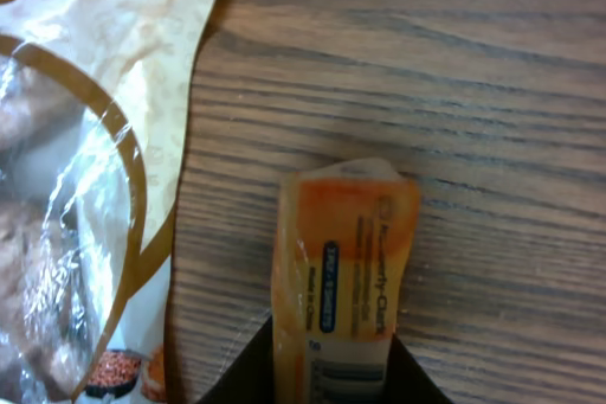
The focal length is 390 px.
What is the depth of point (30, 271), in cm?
10.3
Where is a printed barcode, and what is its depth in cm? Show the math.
Position in the image: (346, 383)
Endpoints: (310, 384), (382, 384)
Apparent span = 382 − 310 = 72 px
Physical span ≈ 1.2 cm
Depth = focal length × physical span / apparent span = 390 × 1.2 / 72 = 6.5 cm
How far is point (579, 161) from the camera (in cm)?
10.8
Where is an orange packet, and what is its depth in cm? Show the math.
Position in the image: (348, 203)
Endpoints: (273, 277), (398, 290)
Apparent span = √((398 − 273)² + (290 − 277)²) = 126 px
Physical span ≈ 2.3 cm
Depth = focal length × physical span / apparent span = 390 × 2.3 / 126 = 7.1 cm
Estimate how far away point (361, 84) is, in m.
0.115
